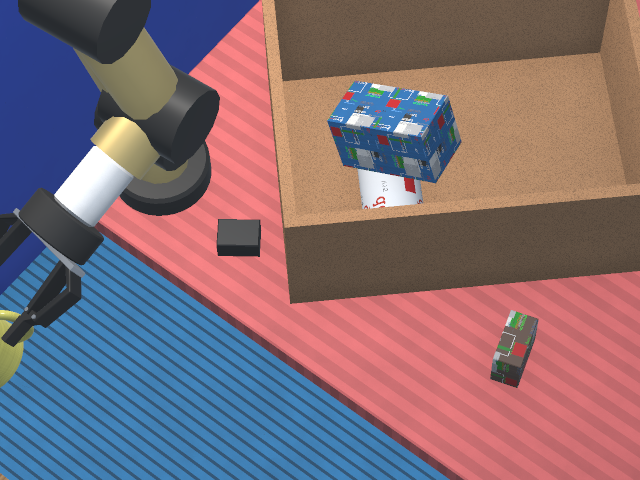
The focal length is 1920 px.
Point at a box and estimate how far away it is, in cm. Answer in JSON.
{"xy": [395, 131], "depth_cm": 200.2}
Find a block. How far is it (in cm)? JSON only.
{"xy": [238, 237], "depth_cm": 210.0}
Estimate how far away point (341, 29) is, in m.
2.145
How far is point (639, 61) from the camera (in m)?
2.028
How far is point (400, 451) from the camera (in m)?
2.824
